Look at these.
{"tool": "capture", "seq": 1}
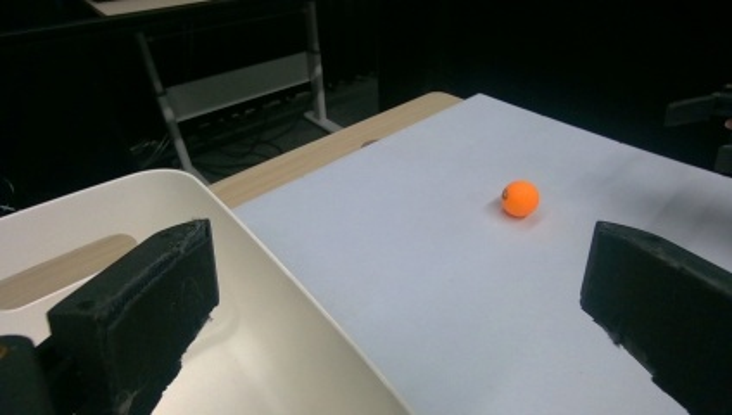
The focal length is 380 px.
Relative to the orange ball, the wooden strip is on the left in the image.
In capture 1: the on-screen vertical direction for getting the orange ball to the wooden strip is down
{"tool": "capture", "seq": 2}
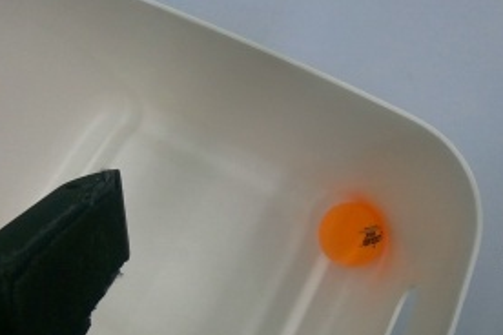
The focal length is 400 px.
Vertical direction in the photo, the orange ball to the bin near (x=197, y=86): up.
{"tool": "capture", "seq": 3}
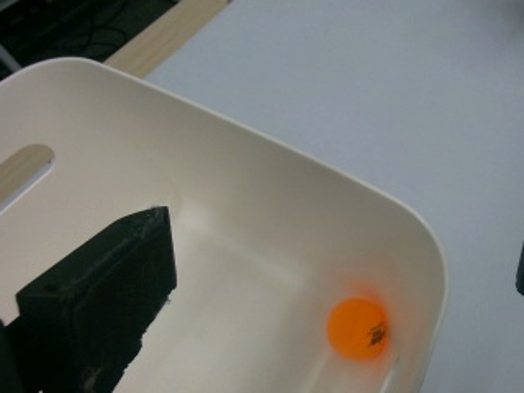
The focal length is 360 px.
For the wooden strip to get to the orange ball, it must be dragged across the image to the right.
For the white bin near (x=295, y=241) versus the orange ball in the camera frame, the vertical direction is up.
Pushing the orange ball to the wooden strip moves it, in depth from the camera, farther
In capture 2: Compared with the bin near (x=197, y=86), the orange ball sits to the right in the photo.
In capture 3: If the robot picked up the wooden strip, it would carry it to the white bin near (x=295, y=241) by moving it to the right in the frame.
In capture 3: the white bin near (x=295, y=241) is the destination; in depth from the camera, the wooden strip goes closer
